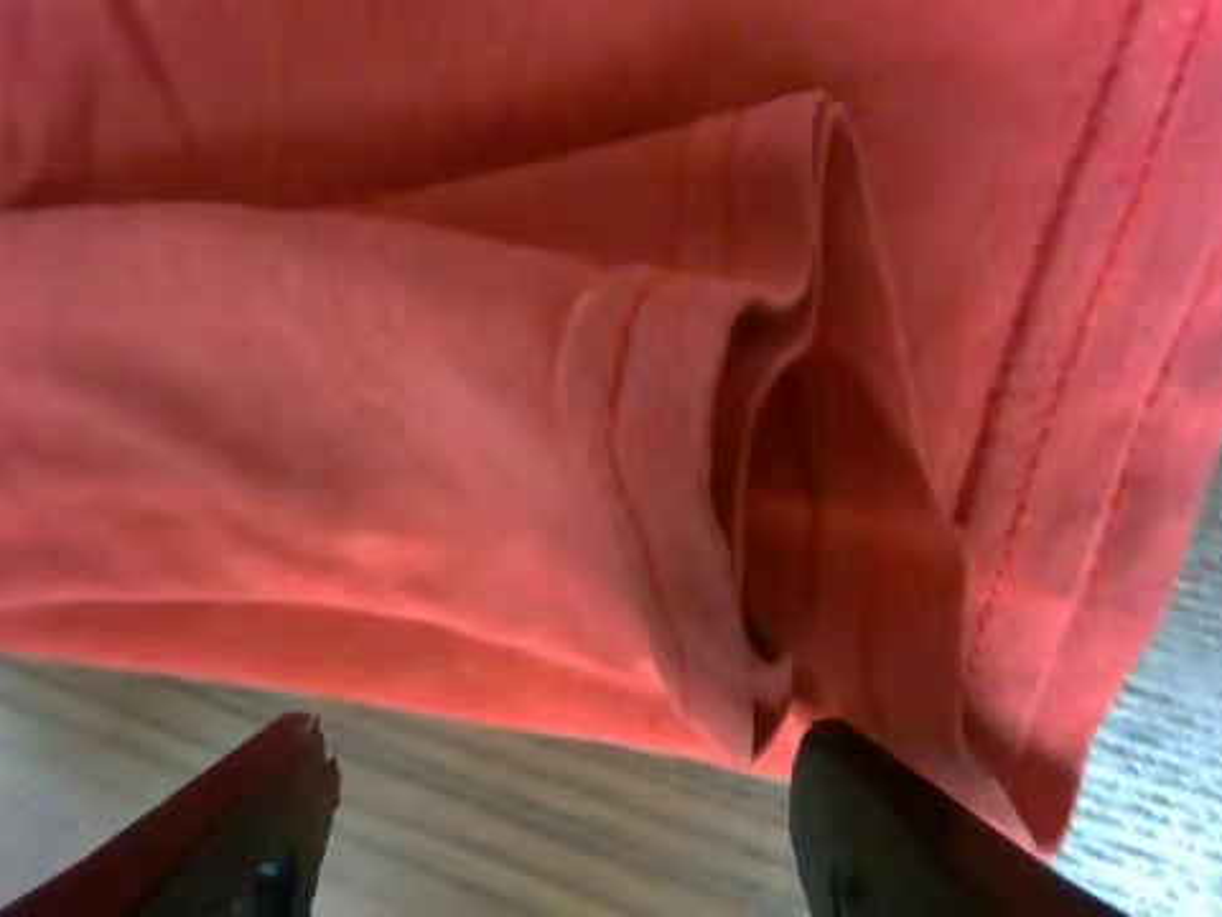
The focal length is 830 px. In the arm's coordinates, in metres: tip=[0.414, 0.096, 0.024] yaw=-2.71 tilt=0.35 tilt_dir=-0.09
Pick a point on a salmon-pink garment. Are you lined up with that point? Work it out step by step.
Salmon-pink garment: pixel (581, 368)
Going straight down, the gripper lands at: (616, 652)
Gap right in the image ≈ -0.001 m
Gap up in the image ≈ 0.043 m
Image right, in the arm's axes = (cos(yaw), sin(yaw)) = (cos(-2.71), sin(-2.71)) = (-0.908, -0.418)
Image up, in the arm's axes = (-sin(yaw), cos(yaw)) = (0.418, -0.908)
Move = gap right × image right + gap up × image up = -0.001 × (-0.908, -0.418) + 0.043 × (0.418, -0.908) = (0.019, -0.039) m
Target = tip + move = (0.414, 0.096) + (0.019, -0.039) = (0.433, 0.057) m
Length of the move = √(0.019² + (-0.039)²) = 0.043 m
Lined up (within 0.02 m)? 0.043 ≥ 0.02, so no
